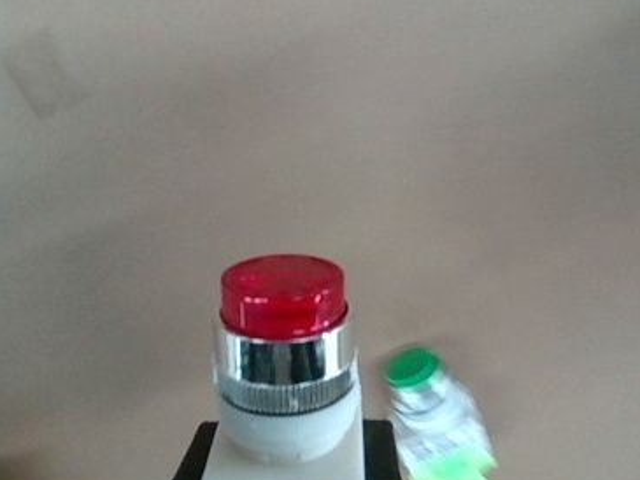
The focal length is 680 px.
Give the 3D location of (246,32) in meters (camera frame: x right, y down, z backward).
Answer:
(-0.028, -0.079, -0.256)

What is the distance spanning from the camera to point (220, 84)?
263 mm

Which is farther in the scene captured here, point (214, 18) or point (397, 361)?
point (397, 361)

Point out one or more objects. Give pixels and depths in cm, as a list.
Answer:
- red button [283, 363]: 13.5 cm

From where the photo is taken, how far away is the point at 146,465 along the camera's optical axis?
0.328 m

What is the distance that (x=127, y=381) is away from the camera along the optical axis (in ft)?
1.016

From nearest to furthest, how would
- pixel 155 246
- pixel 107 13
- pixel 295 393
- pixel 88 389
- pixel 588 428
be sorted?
pixel 295 393 → pixel 107 13 → pixel 155 246 → pixel 88 389 → pixel 588 428

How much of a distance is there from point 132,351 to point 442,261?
0.466 ft

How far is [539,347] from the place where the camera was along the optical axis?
31.9 cm

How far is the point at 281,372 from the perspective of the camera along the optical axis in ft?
0.443

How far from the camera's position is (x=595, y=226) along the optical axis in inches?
11.69

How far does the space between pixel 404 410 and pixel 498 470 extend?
0.260ft

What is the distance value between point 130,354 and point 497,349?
16.6 cm

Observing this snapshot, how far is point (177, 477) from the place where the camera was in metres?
0.138

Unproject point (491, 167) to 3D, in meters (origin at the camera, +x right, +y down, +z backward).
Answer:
(0.072, -0.031, -0.284)

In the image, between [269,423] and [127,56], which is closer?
[269,423]

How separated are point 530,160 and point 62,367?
0.730 feet

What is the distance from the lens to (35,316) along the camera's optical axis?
0.295 meters
